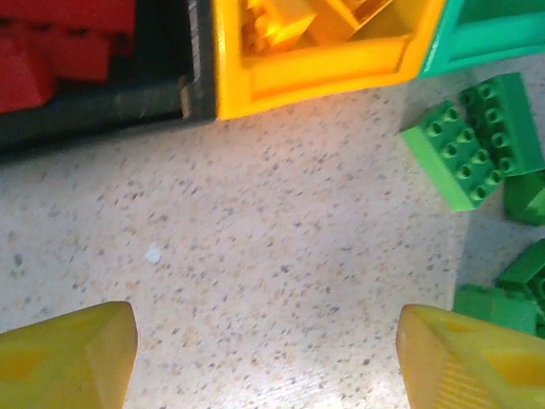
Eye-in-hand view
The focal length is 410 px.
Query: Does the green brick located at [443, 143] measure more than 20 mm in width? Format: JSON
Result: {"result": true}
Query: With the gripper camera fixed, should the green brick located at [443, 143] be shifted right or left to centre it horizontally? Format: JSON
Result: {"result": "left"}
